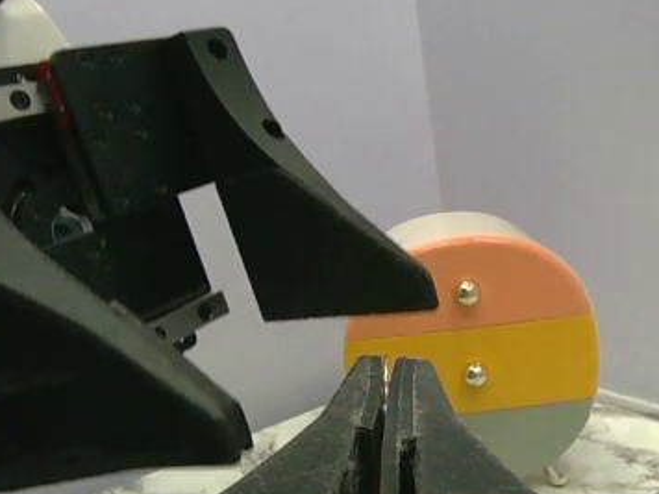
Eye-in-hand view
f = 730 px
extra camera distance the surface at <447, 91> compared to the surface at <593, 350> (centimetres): 37.5
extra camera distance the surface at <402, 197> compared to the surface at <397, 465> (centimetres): 95.0
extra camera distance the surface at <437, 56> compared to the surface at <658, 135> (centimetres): 26.4
